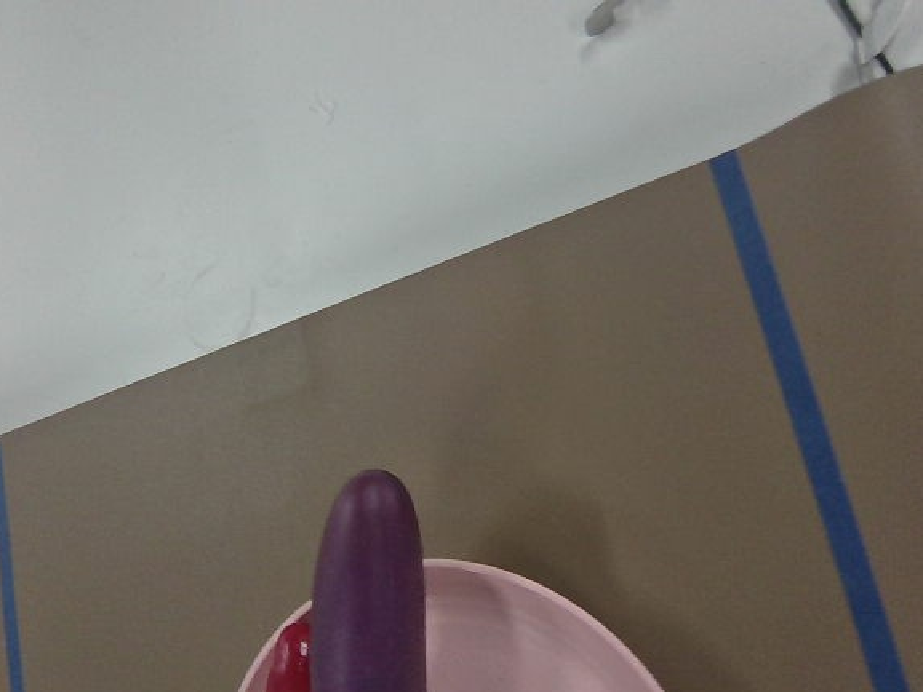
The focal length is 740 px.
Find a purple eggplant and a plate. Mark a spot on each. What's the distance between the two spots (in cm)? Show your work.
Purple eggplant: at (370, 574), depth ~ 24.6 cm
Plate: at (533, 686), depth ~ 28.6 cm
Difference across the image ~ 7.9 cm
Depth difference = 28.6 - 24.6 = 4.0 cm
Straight-line distance = sqrt(difference across the image**2 + depth difference**2) = sqrt(7.9**2 + 4.0**2) = 8.9 cm
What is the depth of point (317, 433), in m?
0.342
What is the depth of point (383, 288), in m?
0.336
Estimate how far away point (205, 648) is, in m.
0.353
